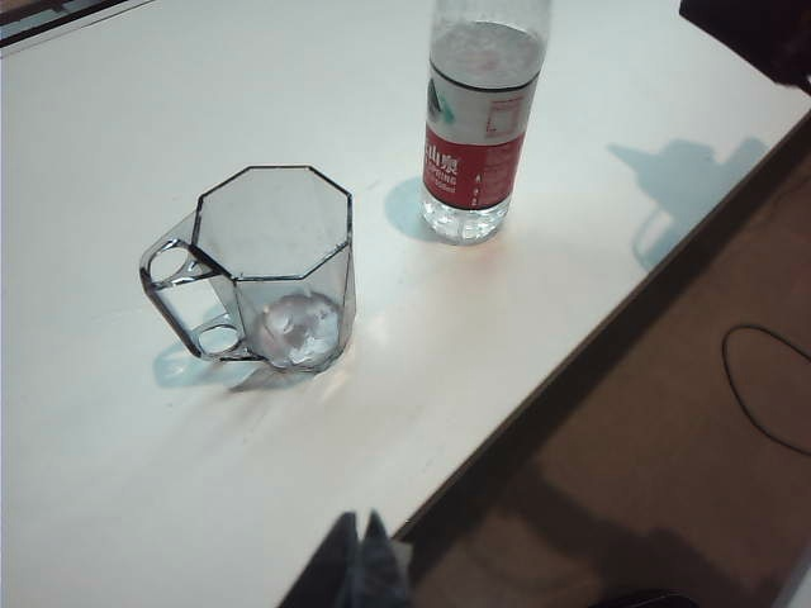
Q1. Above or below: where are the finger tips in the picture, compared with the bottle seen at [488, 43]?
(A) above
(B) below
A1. (B)

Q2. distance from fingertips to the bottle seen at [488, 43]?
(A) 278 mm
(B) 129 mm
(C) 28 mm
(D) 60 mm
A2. (A)

